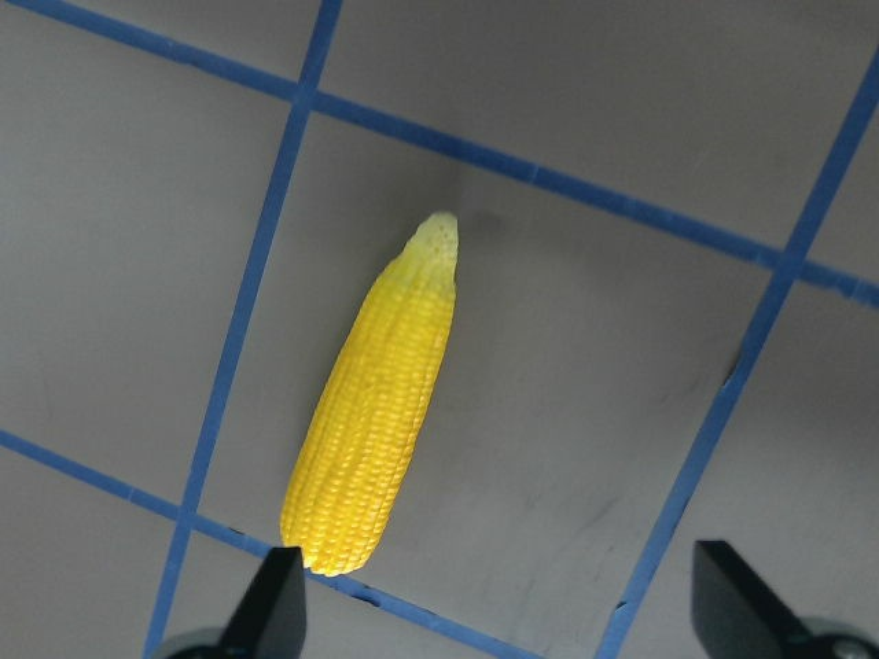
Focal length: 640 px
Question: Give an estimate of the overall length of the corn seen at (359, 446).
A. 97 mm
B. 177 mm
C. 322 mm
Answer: B. 177 mm

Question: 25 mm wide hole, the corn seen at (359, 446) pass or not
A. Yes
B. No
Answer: B. No

